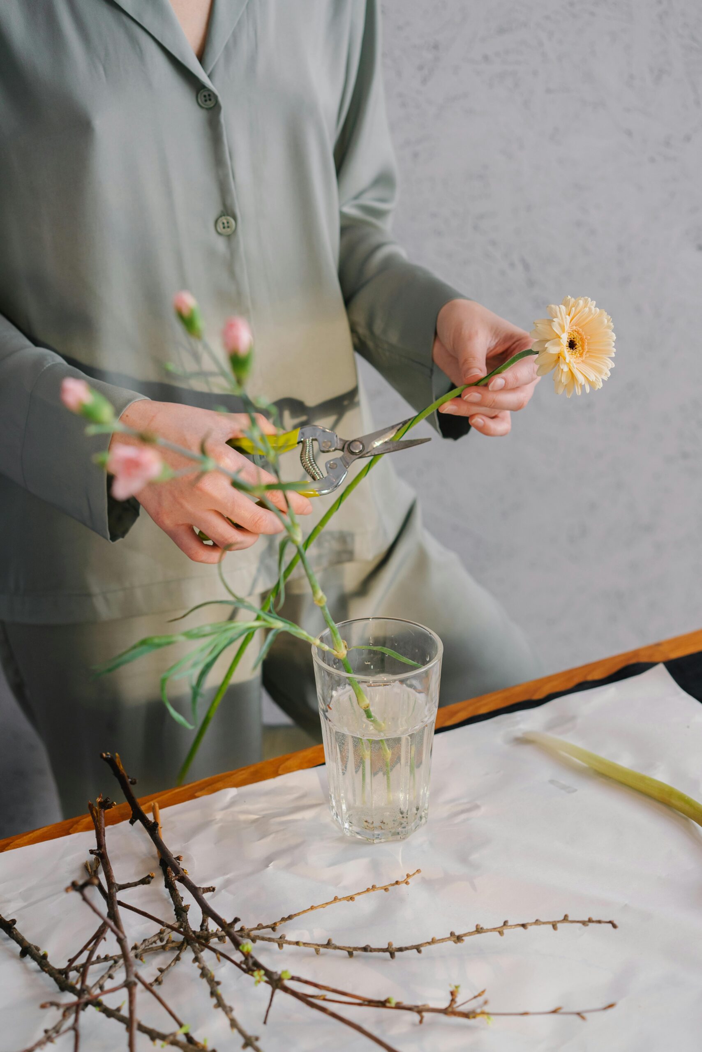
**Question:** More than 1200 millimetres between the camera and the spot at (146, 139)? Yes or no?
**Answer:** no

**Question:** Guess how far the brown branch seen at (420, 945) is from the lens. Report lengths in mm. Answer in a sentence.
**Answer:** Its depth is about 624 millimetres.

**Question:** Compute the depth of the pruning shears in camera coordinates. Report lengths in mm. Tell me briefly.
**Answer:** Looks like 737 millimetres.

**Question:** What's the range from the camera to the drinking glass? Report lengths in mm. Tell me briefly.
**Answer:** Approximately 698 millimetres.

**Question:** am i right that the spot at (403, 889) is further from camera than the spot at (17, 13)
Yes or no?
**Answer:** no

